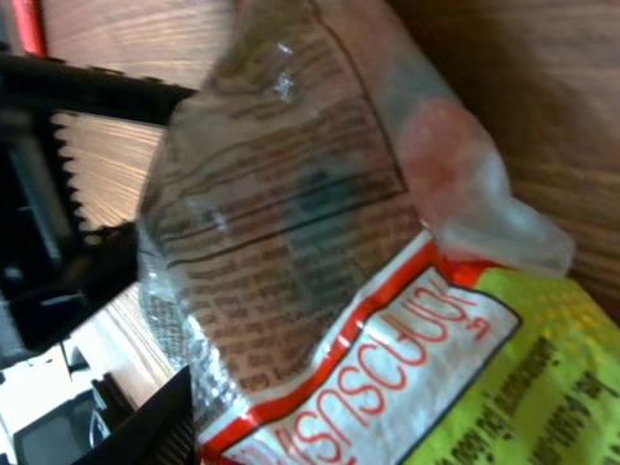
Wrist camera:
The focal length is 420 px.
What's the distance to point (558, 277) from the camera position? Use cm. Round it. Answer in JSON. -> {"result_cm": 7}
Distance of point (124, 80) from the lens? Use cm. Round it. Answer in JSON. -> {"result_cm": 9}
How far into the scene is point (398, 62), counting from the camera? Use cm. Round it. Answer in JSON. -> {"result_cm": 8}
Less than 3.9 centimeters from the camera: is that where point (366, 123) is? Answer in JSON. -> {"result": false}
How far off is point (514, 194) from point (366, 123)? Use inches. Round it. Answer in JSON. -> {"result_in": 1}
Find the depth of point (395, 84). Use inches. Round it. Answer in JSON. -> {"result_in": 3}
